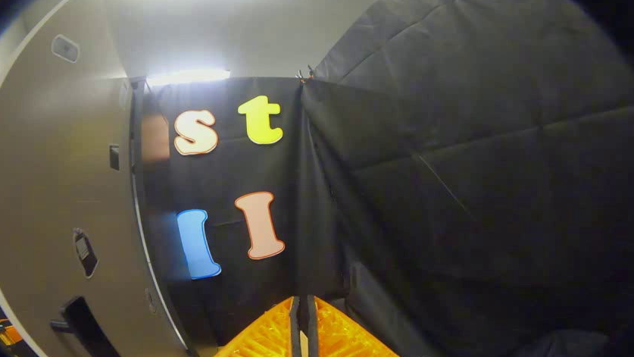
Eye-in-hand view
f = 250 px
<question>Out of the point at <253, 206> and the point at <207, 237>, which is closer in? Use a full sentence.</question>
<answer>Of the point at <253, 206> and the point at <207, 237>, the one in front from the camera's view is the point at <207, 237>.</answer>
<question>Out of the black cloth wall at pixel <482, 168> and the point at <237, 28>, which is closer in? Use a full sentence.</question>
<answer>The nearer to the camera, of the black cloth wall at pixel <482, 168> and the point at <237, 28>, is the black cloth wall at pixel <482, 168>.</answer>
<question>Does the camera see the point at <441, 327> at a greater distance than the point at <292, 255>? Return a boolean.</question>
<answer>false</answer>
